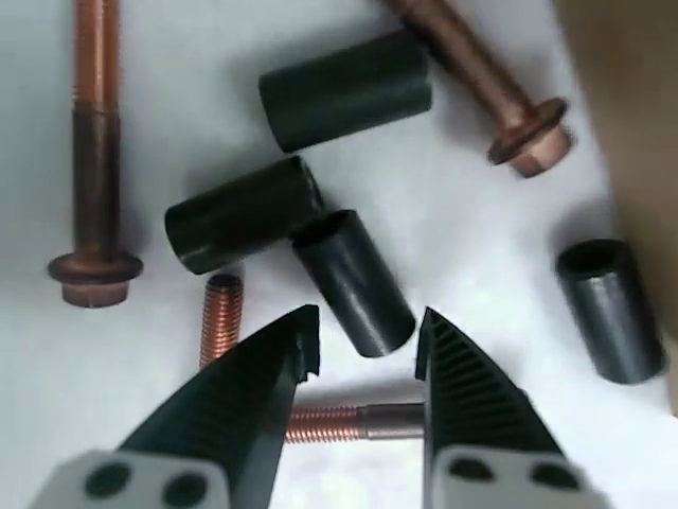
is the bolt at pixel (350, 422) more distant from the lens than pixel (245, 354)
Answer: yes
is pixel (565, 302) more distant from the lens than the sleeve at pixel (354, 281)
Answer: yes
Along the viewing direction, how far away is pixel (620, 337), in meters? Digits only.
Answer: 0.118
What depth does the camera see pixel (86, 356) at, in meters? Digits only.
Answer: 0.134
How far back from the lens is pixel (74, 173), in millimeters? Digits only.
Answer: 111
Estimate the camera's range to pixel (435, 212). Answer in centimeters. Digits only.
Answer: 12.4
